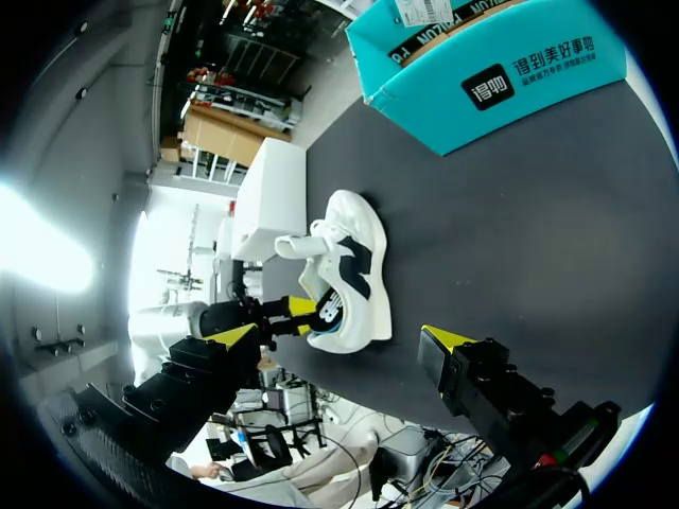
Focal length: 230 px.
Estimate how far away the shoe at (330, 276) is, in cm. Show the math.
Real size ≈ 14.0 cm
Endpoints: (302, 286), (383, 258)
Size in the image = √((383 - 302)² + (286 - 258)²) = 86 px
Distance from the camera = focal length · real size / size in the image = 230 · 14.0 / 86 = 37.4 cm
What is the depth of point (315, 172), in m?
0.61
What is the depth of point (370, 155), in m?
0.43
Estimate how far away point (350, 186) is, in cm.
47.1
